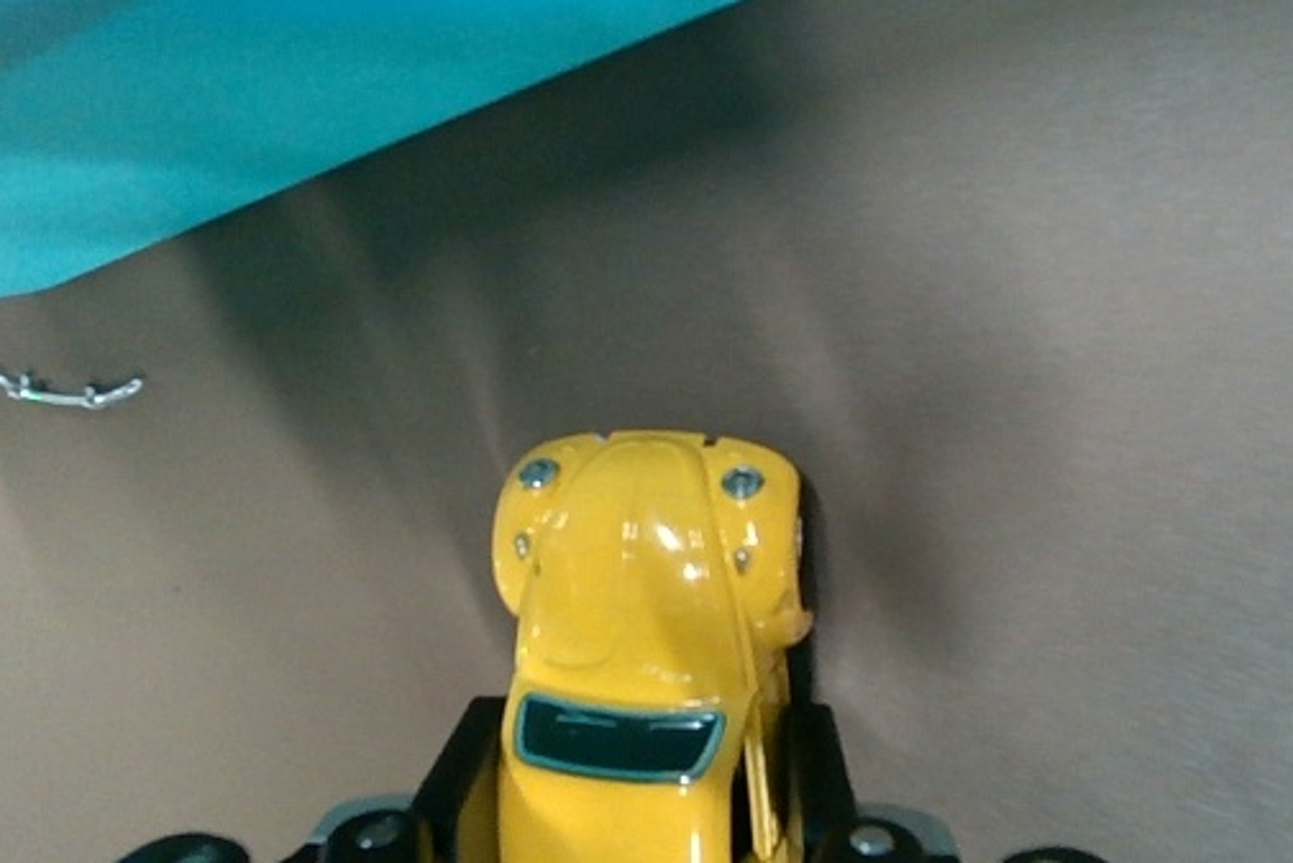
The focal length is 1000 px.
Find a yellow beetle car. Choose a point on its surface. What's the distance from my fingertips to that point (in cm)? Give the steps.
Where the fingertips would meet: at (649, 793), depth ≈ 16.4 cm
Yellow beetle car: at (643, 546), depth ≈ 14.0 cm
Ahead = object depth - fingertip depth = 14.0 - 16.4 = -2.4 cm
Right of the fingertips ≈ 0.1 cm
Down from the fingertips ≈ -4.4 cm
Straight-line distance = √(ahead² + right² + down²) = √((-2.4)² + 0.1² + (-4.4)²) = 5.0 cm
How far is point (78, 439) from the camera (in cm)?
20.4
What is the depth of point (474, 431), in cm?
17.7
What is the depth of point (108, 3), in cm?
8.3
